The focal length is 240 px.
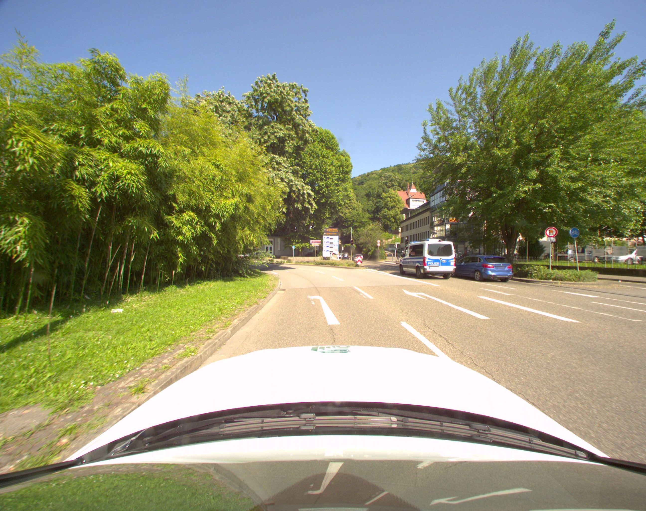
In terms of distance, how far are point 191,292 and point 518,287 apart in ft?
46.2

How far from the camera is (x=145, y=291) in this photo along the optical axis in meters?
8.11

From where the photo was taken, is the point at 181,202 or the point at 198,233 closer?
the point at 181,202

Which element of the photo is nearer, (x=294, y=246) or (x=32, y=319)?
(x=32, y=319)

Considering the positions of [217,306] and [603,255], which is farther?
[603,255]

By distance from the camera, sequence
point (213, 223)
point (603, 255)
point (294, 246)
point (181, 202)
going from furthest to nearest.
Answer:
point (294, 246) > point (603, 255) > point (213, 223) > point (181, 202)

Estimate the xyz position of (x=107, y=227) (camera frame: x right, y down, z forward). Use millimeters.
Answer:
(-5763, -693, 6325)

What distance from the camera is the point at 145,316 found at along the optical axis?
521 centimetres

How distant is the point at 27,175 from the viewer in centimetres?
432

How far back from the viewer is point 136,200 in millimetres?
6513

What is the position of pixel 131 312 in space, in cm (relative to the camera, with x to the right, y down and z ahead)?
(-447, 131, 550)

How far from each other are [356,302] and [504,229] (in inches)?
650

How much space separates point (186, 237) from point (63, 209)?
3642 millimetres

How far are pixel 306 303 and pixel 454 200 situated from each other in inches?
555

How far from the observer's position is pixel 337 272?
20.6 metres

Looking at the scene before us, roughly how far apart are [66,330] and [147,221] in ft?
10.8

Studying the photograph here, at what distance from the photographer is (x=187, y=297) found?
24.3ft

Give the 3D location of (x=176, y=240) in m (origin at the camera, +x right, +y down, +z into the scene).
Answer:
(-5.70, -0.50, 9.11)

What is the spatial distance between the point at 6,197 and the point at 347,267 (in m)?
23.7

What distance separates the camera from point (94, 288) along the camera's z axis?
680 centimetres

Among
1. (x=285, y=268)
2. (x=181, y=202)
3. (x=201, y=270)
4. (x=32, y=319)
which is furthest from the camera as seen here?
(x=285, y=268)

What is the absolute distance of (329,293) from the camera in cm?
956

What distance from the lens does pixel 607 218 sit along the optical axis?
14.8 meters
